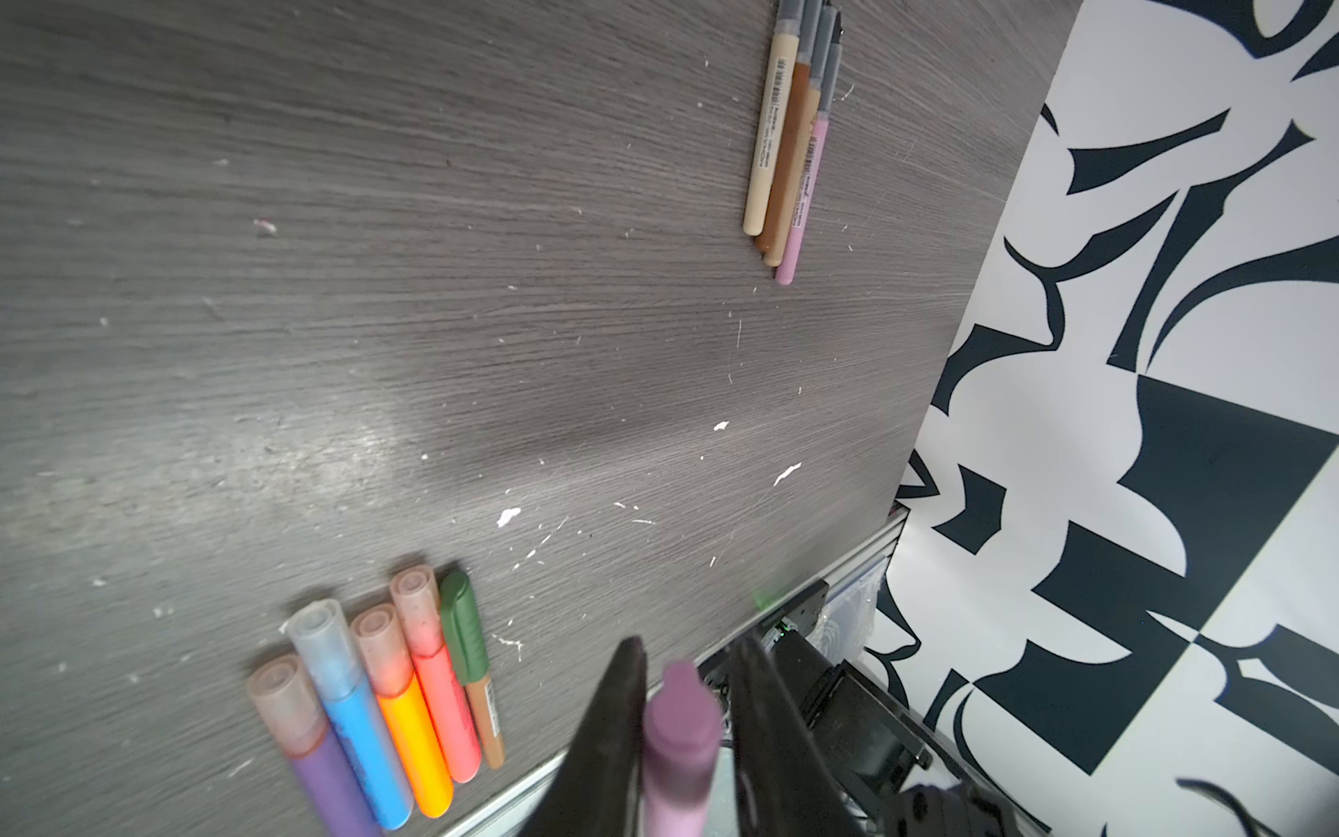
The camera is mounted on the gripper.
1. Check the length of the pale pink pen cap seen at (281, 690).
~3.6 centimetres
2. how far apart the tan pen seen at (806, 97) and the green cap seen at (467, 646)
~28.3 centimetres
